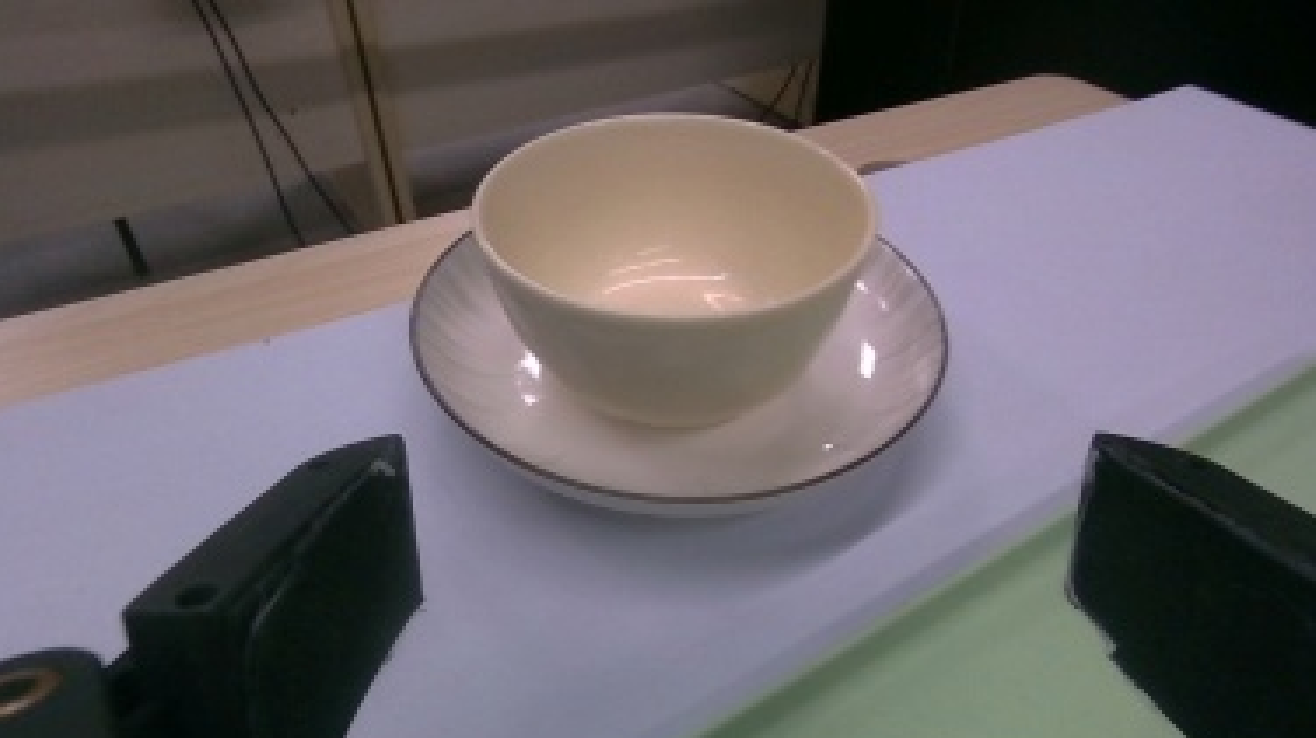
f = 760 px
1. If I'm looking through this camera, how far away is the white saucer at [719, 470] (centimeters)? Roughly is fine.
I'd say 24 cm.
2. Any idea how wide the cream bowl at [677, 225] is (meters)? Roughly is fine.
I'd say 0.10 m.
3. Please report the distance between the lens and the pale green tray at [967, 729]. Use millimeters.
Maybe 181 mm.
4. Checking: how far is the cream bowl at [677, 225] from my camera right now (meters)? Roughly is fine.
The cream bowl at [677, 225] sits about 0.29 m away.
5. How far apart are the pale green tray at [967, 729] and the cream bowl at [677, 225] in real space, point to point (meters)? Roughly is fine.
It's about 0.19 m.
